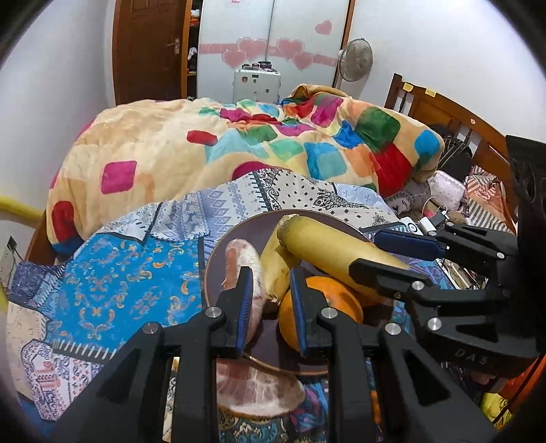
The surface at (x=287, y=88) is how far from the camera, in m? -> Approximately 1.736 m.
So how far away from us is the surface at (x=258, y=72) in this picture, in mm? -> Looks like 1294 mm.
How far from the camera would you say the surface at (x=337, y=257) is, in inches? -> Estimated at 6.0 in.
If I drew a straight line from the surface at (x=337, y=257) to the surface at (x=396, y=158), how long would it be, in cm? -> roughly 53.9 cm
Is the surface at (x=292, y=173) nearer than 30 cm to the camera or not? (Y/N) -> N.
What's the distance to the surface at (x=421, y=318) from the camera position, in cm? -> Close to 7.3 cm.
